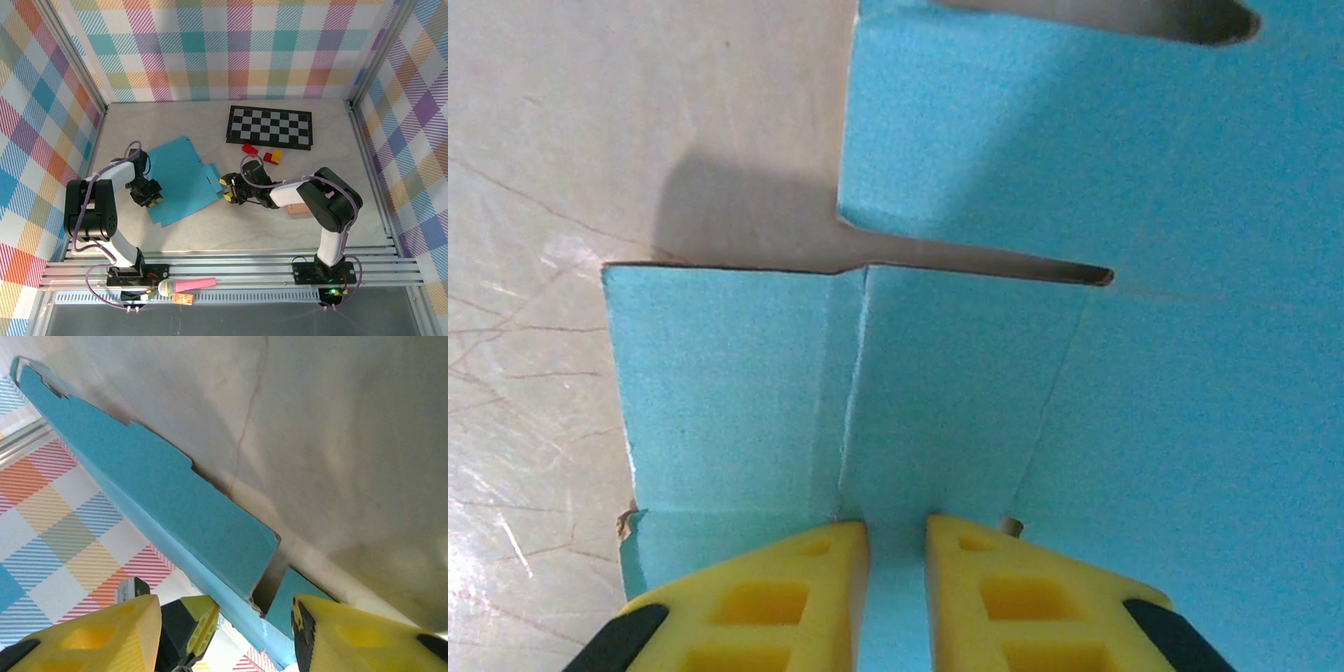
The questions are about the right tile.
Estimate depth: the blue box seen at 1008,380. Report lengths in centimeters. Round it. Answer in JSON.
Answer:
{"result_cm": 8}
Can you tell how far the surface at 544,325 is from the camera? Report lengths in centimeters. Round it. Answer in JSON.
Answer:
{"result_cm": 6}
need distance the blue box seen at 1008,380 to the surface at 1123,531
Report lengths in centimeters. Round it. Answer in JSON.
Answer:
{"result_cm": 4}
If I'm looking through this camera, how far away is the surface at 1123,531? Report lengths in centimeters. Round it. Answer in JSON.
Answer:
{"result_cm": 10}
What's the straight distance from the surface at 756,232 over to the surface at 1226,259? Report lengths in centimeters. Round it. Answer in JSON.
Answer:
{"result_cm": 6}
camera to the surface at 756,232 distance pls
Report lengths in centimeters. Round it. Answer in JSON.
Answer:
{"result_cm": 6}
